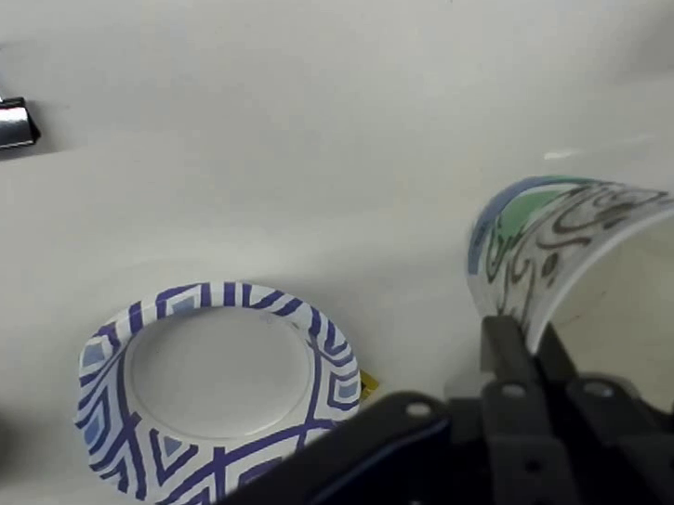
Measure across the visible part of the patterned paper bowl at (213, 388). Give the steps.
Physical size ~ 14.2 cm
Edges: (88, 459), (318, 310)
Size in the image = sqrt((318 - 88)**2 + (459 - 310)**2) = 274 px
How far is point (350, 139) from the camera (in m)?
0.34
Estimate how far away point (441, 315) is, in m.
0.41
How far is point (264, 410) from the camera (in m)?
0.41
